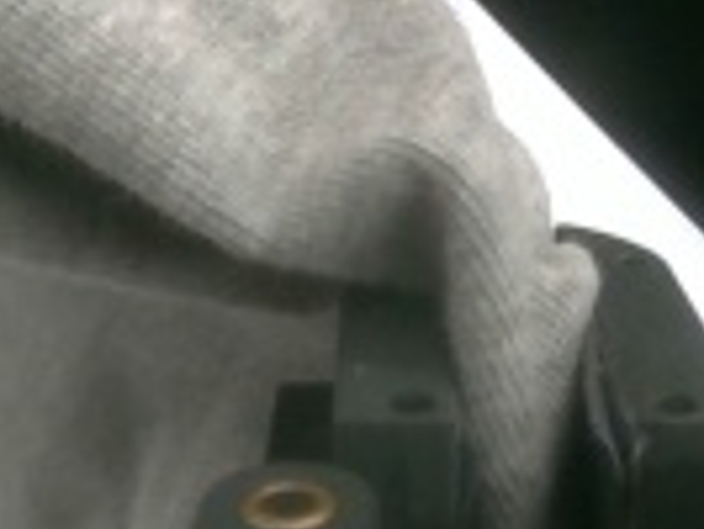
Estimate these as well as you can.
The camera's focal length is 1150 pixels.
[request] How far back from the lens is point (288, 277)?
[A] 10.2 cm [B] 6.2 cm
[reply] A
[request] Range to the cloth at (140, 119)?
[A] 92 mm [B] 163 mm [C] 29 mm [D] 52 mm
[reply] A
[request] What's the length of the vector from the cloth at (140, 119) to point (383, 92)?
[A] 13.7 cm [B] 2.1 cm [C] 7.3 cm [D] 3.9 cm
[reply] B
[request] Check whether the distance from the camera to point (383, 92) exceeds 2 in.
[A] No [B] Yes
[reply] B
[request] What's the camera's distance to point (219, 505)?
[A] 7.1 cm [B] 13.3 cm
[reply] A
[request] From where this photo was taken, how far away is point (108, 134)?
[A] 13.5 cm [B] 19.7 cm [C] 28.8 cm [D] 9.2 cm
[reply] D
